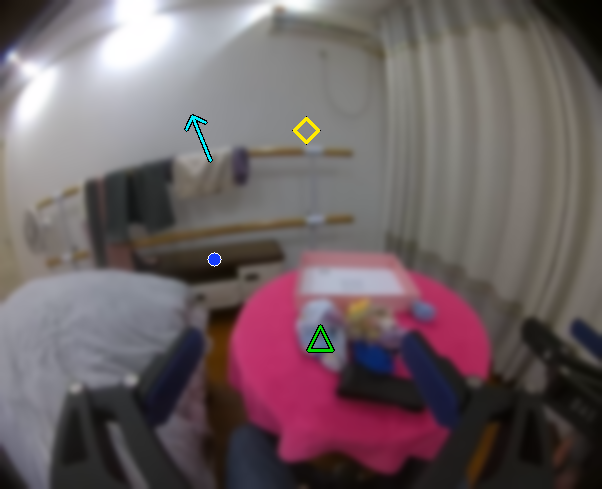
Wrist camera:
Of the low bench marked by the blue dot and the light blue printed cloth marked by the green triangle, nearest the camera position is the light blue printed cloth.
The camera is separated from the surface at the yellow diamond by 6 feet.
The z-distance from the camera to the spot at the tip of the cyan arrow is 5 feet.
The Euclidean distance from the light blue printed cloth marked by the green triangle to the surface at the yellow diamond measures 6 feet.
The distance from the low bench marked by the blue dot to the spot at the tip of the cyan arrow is 4 feet.
